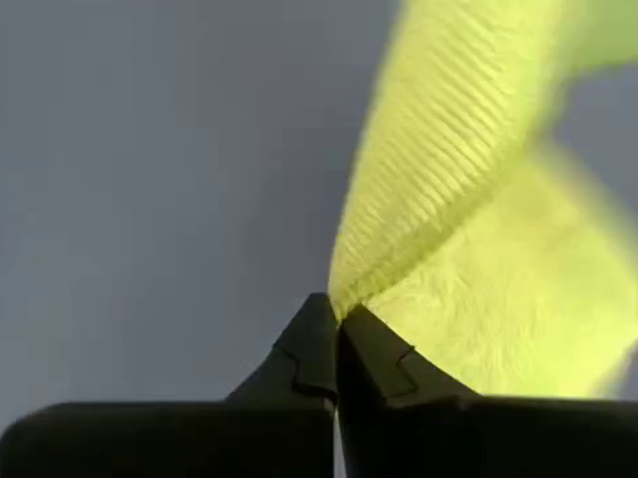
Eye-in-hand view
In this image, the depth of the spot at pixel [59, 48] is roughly 33 cm.
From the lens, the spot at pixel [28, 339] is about 30 cm away.
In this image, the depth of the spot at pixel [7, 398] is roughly 30 cm.
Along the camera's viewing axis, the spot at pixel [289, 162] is 32 cm out.
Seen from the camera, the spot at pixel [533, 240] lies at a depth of 30 cm.
